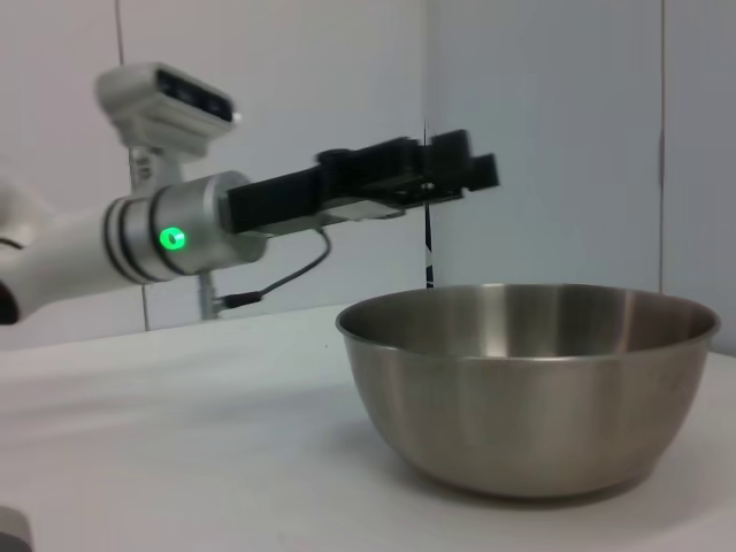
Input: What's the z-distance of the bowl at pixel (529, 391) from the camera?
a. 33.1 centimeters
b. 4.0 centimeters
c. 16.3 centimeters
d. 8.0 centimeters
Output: a. 33.1 centimeters
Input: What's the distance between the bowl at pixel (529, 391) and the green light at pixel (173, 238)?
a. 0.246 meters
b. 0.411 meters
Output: a. 0.246 meters
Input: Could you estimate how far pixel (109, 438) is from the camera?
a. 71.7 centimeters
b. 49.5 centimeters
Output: b. 49.5 centimeters
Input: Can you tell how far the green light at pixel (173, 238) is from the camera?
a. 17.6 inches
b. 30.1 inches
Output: a. 17.6 inches
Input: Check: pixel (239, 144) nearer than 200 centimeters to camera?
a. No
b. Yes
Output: b. Yes
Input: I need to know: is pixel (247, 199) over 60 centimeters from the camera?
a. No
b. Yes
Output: a. No
